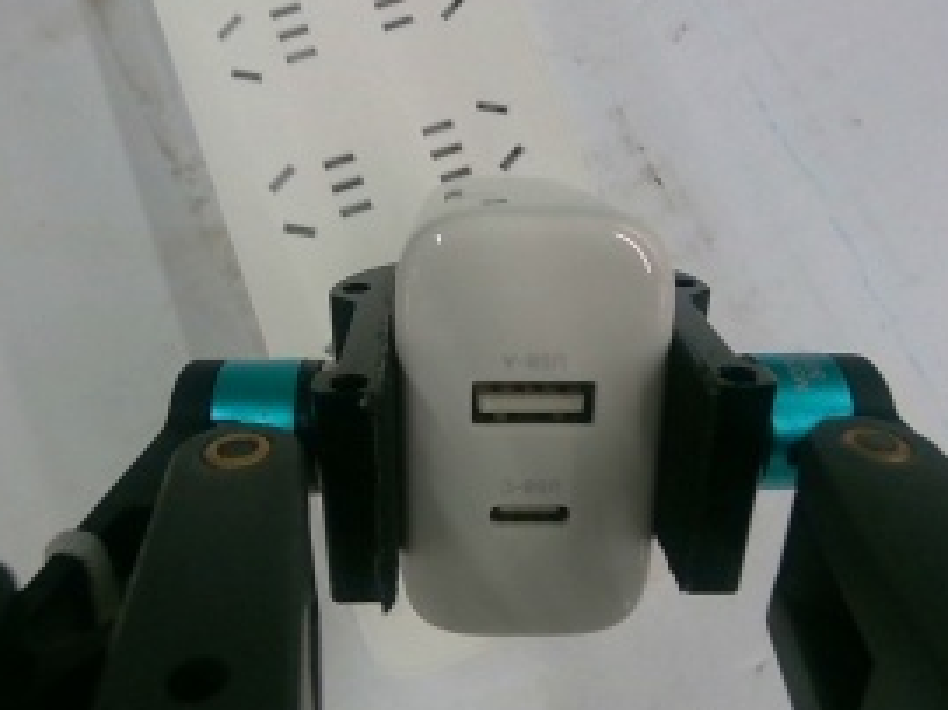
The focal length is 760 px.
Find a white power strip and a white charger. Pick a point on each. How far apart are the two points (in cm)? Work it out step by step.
White power strip: at (365, 82), depth ≈ 18.7 cm
White charger: at (529, 274), depth ≈ 8.8 cm
Gap in the image plane ≈ 6.7 cm
Depth gap = 18.7 - 8.8 = 9.9 cm
Straight-line distance = sqrt(gap in the image plane^2 + depth gap^2) = sqrt(6.7^2 + 9.9^2) = 12.0 cm
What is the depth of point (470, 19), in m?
0.19
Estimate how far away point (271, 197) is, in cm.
18.3
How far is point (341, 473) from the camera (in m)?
0.08
